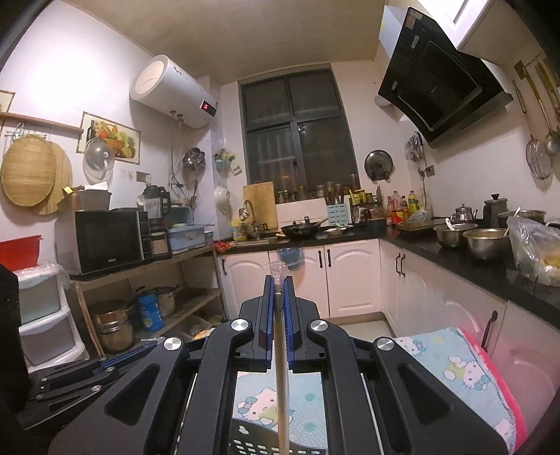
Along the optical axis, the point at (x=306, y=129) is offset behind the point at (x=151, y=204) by 3 feet.
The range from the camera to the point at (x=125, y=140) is 4 feet.
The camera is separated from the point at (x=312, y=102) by 7 feet.
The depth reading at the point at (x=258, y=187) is 7 feet.
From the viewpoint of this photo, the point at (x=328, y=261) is 5 feet away.
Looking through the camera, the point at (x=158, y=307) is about 3 feet away.
